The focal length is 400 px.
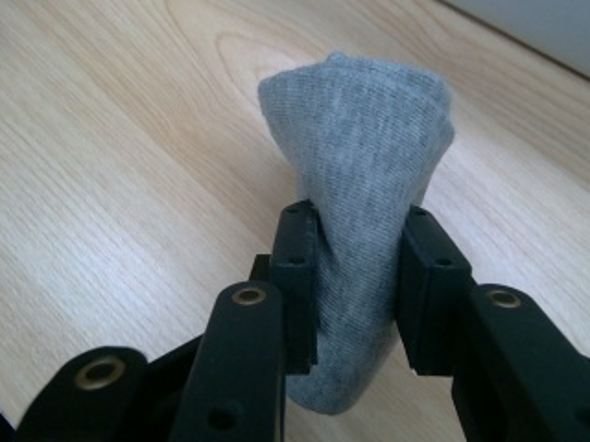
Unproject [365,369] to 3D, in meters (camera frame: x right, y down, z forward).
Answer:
(0.016, 0.032, 0.087)

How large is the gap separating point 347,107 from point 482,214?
8.6cm

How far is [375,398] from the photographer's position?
4.81 inches

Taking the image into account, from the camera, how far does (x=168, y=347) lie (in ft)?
0.42

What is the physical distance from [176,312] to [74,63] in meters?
0.10

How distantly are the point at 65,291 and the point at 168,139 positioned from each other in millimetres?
62

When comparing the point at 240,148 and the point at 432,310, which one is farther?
the point at 240,148

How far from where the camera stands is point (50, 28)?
162mm

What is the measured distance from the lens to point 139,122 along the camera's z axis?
0.491ft

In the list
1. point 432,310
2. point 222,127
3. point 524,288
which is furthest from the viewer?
point 222,127

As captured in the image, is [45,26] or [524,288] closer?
[524,288]

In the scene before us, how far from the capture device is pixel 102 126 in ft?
0.49

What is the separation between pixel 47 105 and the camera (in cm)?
15.3

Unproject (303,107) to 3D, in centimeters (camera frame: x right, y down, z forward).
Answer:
(0.2, -2.2, 7.8)

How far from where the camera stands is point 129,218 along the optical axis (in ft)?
0.46

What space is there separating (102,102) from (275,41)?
69 mm

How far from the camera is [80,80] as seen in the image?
0.15 m
